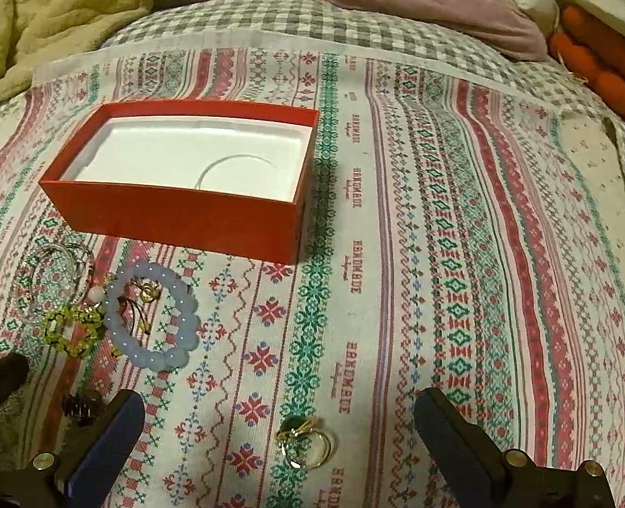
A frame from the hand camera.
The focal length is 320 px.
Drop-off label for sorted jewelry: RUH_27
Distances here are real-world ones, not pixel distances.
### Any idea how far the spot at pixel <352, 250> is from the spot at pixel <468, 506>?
Around 0.167m, point to point.

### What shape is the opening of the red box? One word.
Rectangular

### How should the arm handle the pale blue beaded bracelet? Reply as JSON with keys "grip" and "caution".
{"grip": "pinch gently across the beads on one side of the loop", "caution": "lift slowly so it doesn't snag the jewelry next to it"}

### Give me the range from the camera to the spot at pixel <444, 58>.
It's about 0.360m away.

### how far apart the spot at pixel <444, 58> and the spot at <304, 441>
I get 0.466m.

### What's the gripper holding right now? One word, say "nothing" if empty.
Nothing

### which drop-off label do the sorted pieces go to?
The sorted jewelry goes to RUH_27.

